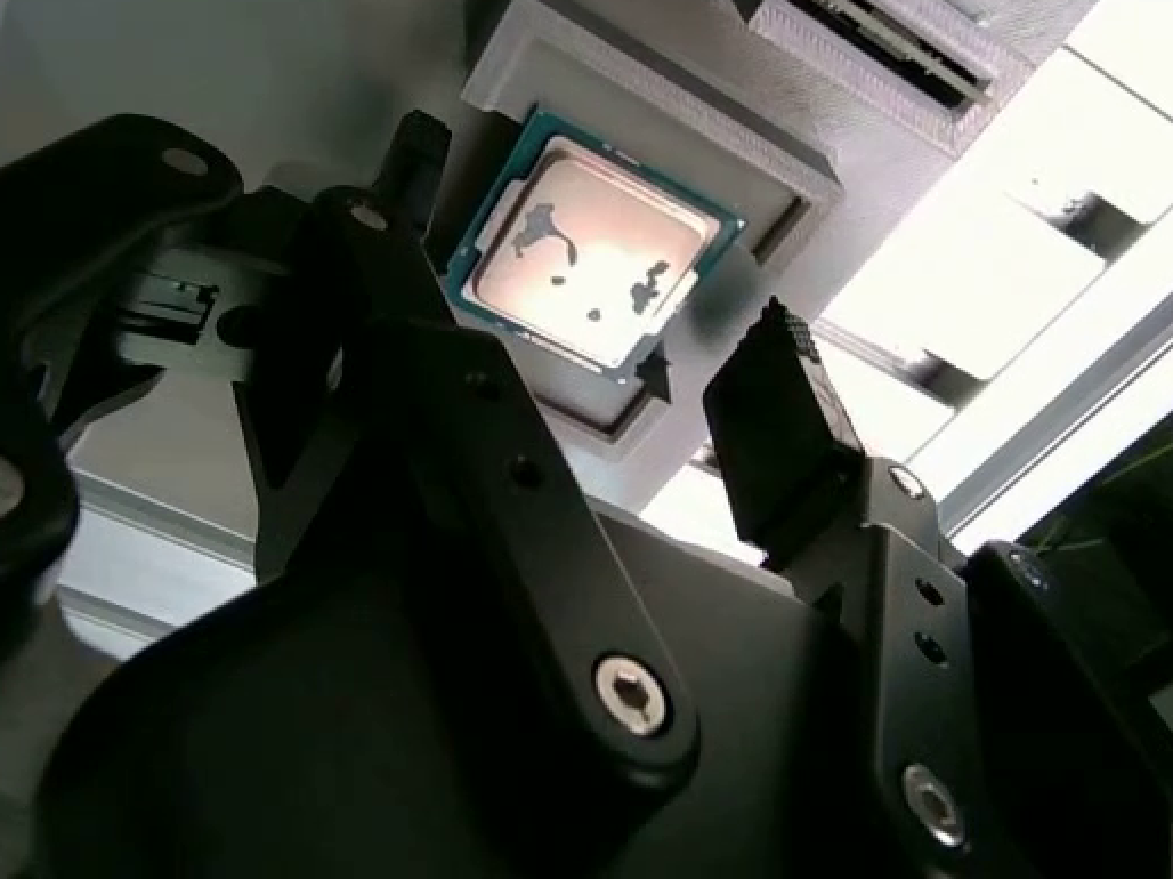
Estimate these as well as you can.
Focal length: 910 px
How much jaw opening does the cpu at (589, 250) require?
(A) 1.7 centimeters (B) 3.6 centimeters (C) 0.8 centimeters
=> B
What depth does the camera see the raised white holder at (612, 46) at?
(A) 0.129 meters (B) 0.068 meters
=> A
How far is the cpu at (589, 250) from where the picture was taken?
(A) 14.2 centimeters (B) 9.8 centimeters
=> A
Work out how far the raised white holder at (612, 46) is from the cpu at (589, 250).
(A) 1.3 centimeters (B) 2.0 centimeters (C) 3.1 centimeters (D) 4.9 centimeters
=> C
